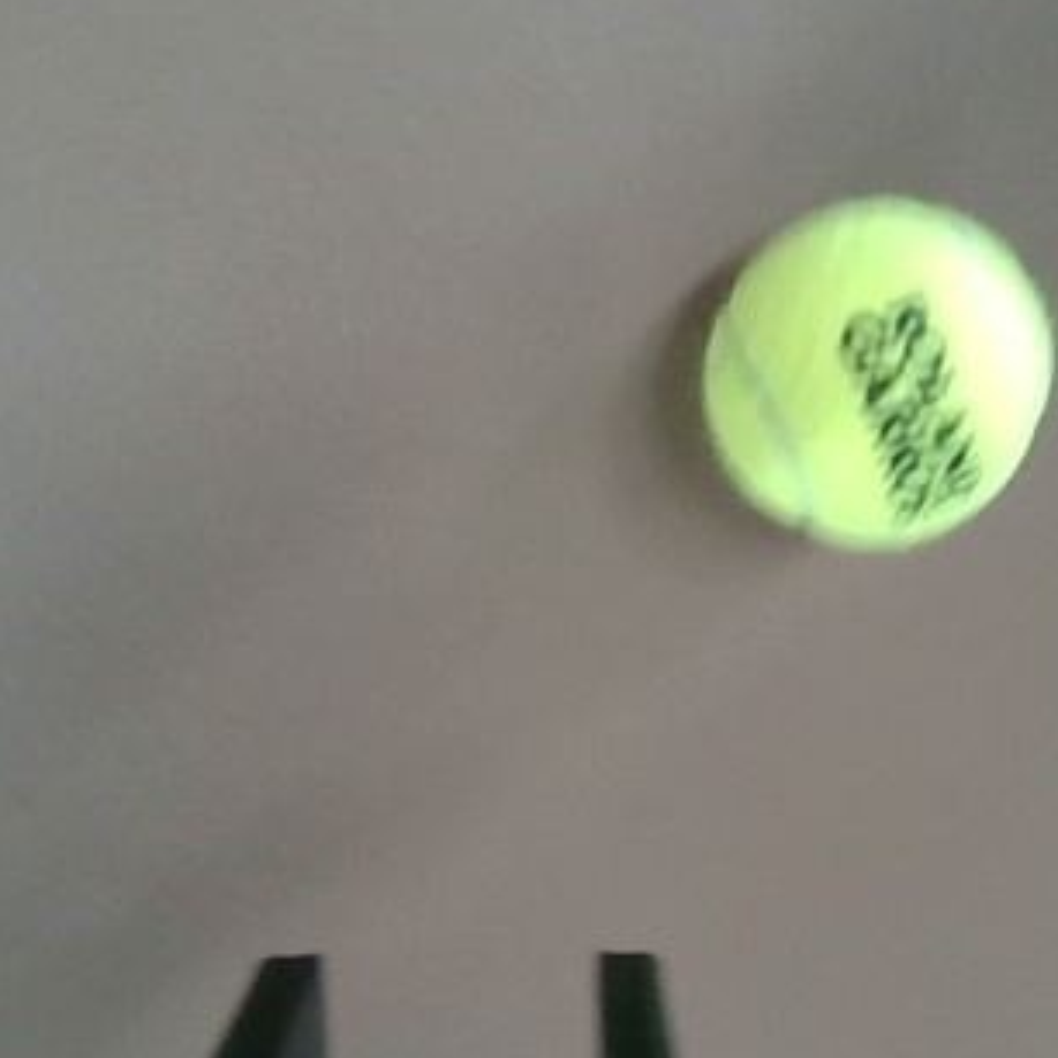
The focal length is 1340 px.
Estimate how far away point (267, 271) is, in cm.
28.4
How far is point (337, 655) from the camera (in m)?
0.31
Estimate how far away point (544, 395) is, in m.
0.30
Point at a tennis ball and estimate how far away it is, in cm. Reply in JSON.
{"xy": [876, 354], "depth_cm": 24.7}
